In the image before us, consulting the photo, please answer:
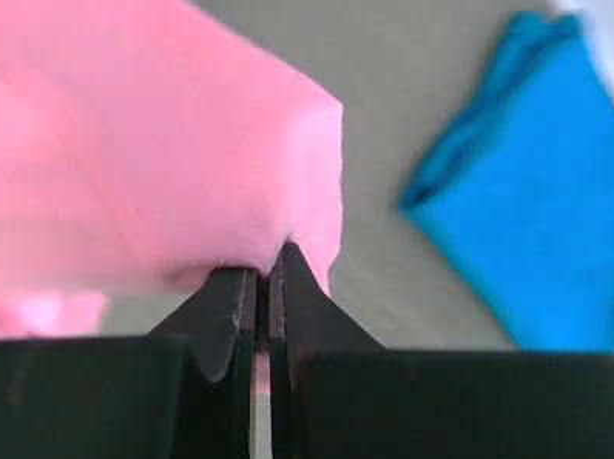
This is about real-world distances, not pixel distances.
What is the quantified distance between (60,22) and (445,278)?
1.055 feet

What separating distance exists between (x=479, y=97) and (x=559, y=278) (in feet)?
0.501

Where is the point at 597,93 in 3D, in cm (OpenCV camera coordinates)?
(23.0, -10.9, 48.1)

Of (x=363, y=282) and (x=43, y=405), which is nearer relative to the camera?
(x=43, y=405)

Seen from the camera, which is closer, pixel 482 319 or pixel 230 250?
pixel 230 250

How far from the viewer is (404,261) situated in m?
0.431

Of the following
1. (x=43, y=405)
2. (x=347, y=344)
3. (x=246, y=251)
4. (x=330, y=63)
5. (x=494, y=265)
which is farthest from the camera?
(x=494, y=265)

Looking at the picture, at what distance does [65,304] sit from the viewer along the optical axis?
0.291m

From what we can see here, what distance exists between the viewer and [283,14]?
1.209 ft

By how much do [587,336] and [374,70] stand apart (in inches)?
10.73

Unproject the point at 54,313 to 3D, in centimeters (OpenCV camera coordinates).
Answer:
(-12.0, 4.0, 28.4)

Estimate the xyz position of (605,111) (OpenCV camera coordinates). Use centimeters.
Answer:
(24.1, -9.6, 49.2)

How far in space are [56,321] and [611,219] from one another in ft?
1.418

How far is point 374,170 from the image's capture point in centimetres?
41.2

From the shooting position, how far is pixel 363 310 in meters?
0.416

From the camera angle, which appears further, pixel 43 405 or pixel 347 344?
pixel 347 344

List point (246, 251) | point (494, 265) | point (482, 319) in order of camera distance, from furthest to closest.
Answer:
point (482, 319) > point (494, 265) > point (246, 251)

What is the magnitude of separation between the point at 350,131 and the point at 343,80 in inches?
1.34

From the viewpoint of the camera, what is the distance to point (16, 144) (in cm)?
22.5

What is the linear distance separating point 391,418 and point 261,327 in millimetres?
65

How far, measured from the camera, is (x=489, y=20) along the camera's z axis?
0.457m

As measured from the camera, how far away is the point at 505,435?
0.033m

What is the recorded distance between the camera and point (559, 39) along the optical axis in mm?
448
